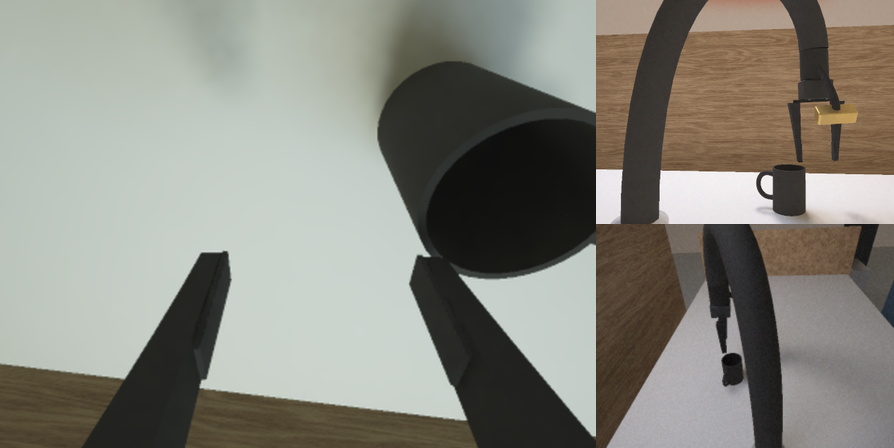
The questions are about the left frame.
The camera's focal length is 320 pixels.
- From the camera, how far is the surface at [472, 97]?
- 112mm
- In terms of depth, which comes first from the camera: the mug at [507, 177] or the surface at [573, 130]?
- the surface at [573, 130]
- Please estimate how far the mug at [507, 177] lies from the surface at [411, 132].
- 64mm
